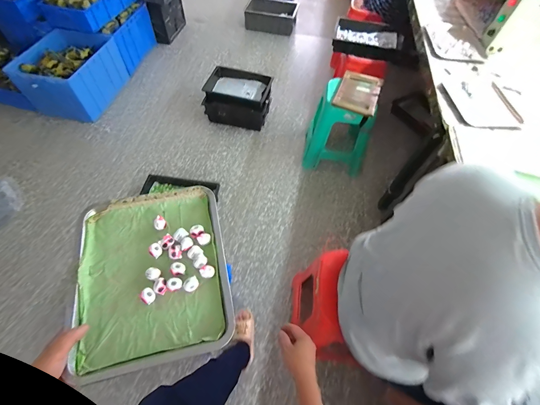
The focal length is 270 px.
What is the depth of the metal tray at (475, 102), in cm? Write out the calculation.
Opposite edges: (438, 86), (522, 124)
Actual size ≈ 38.4 cm
Size in pixels = √((522 - 438)² + (124 - 86)²) = 92 px
Distance = focal length · actual size / size in pixels = 270 · 38.4 / 92 = 112.7 cm
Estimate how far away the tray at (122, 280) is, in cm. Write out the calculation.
Opposite edges: (147, 194), (147, 368)
Actual size ≈ 31.2 cm
Size in pixels = 368 - 194 = 174 px
Distance = focal length · actual size / size in pixels = 270 · 31.2 / 174 = 48.4 cm
